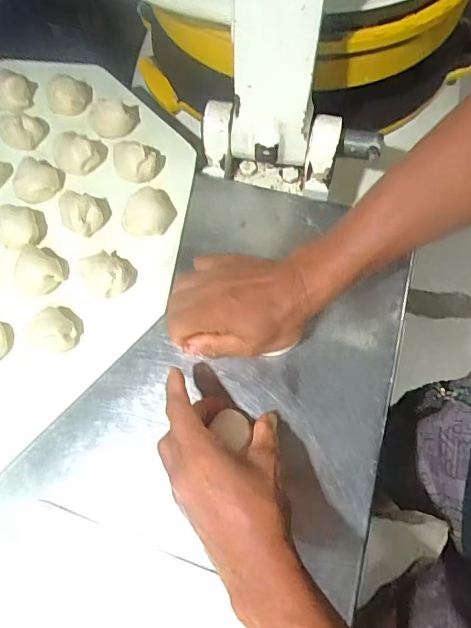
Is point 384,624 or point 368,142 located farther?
point 384,624

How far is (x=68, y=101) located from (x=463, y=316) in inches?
44.93

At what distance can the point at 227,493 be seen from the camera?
12.70 inches

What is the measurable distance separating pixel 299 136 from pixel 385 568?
3.226 ft

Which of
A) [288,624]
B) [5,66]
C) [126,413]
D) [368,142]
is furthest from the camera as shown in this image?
[5,66]

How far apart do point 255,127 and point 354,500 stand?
360 millimetres

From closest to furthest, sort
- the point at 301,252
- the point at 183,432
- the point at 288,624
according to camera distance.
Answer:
the point at 288,624, the point at 183,432, the point at 301,252

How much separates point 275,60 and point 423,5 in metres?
0.174

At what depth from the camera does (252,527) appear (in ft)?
1.023

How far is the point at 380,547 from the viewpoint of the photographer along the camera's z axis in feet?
3.534

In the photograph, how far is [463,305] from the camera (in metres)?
1.298

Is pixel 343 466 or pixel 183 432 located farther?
pixel 343 466

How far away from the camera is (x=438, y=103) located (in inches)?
24.12

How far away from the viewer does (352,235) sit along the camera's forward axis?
0.375 meters

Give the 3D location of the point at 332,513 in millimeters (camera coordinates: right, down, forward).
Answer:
(81, 166, 394)

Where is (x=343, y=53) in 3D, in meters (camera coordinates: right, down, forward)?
(0.108, -0.261, 0.473)

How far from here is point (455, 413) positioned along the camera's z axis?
20.15 inches

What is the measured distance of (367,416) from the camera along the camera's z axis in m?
0.418

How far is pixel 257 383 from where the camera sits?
43.2 centimetres

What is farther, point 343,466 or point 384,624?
point 384,624

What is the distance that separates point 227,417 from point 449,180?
9.89 inches

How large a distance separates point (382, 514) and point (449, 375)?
0.405 metres

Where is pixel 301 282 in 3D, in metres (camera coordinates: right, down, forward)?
(0.056, -0.027, 0.399)
